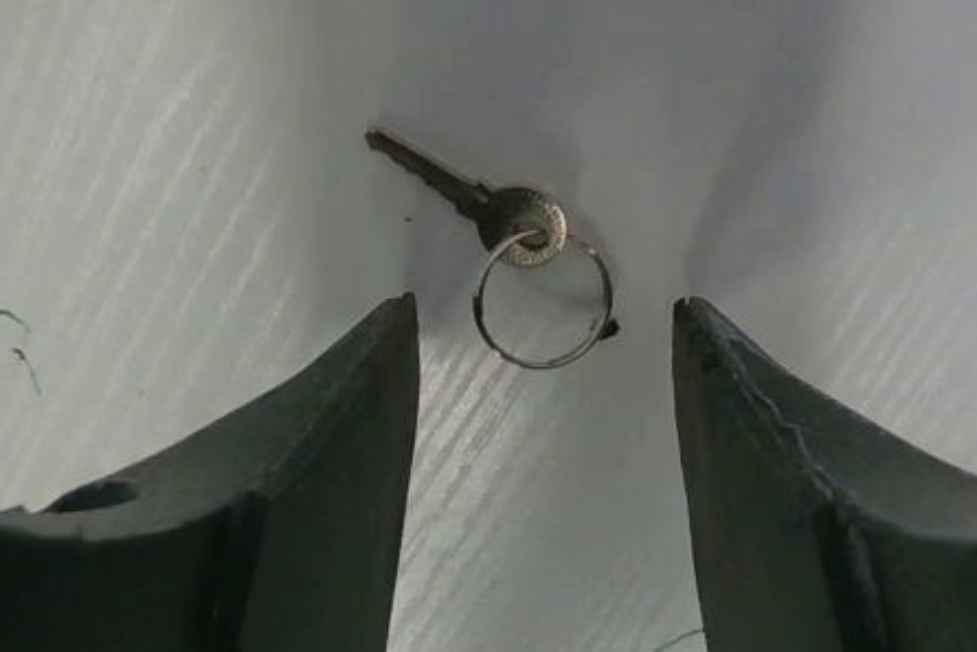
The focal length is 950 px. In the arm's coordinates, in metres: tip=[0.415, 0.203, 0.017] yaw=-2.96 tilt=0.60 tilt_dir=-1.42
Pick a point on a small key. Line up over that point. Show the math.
Small key: pixel (508, 211)
Spot straight below the gripper: (542, 300)
Offset right in the image: about -0.005 m
Offset up in the image: about 0.016 m
Image right, in the arm's axes = (cos(yaw), sin(yaw)) = (cos(-2.96), sin(-2.96)) = (-0.984, -0.181)
Image up, in the arm's axes = (-sin(yaw), cos(yaw)) = (0.181, -0.984)
Move = offset right * image right + offset up * image up = -0.005 * (-0.984, -0.181) + 0.016 * (0.181, -0.984) = (0.008, -0.015) m
New position = tip + move = (0.415, 0.203) + (0.008, -0.015) = (0.423, 0.188) m
Length of the move = sqrt(0.008^2 + (-0.015)^2) = 0.017 m
Already lined up (within 0.02 m)? 0.017 < 0.02, so yes
